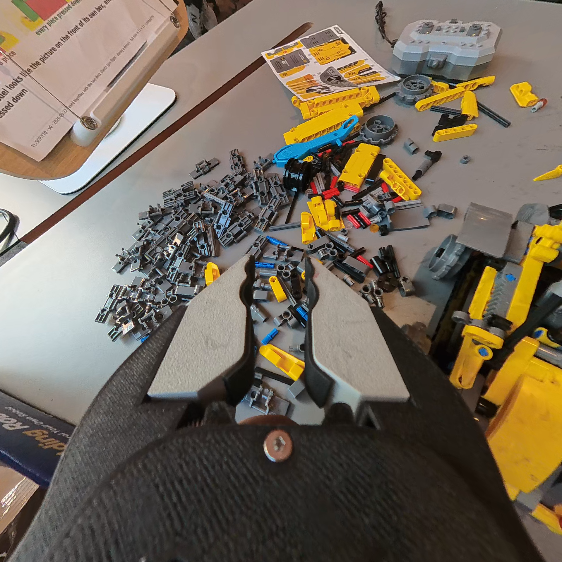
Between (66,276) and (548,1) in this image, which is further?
(548,1)

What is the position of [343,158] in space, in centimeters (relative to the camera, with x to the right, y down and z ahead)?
(6.8, -13.4, 25.8)

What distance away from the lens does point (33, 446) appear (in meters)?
0.144

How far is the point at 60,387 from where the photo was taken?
0.205m

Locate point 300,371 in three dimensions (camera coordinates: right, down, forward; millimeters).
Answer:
(15, 68, 176)

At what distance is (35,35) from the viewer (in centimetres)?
21.0

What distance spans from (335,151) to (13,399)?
377 millimetres

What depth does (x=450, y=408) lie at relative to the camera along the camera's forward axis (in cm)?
6.0

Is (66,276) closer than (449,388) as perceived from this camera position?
No

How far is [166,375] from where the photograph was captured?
68 millimetres

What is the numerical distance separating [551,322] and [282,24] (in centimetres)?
55.4

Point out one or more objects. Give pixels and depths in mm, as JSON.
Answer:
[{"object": "short yellow connector", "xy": [278, 289], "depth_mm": 204}, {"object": "grey battery box", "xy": [447, 45], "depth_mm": 259}, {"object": "black wheel hub", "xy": [296, 174], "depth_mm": 228}, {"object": "stand carrying printed paper", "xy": [61, 76], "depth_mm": 220}, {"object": "sticker sheet", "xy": [328, 61], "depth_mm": 339}]

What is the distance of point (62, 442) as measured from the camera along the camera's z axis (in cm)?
15.9

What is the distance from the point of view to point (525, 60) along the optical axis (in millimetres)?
279

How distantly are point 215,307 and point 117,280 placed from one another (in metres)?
0.206

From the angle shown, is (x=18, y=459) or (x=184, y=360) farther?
(x=18, y=459)

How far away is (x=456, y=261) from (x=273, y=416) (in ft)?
0.551

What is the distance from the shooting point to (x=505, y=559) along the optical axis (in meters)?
0.038
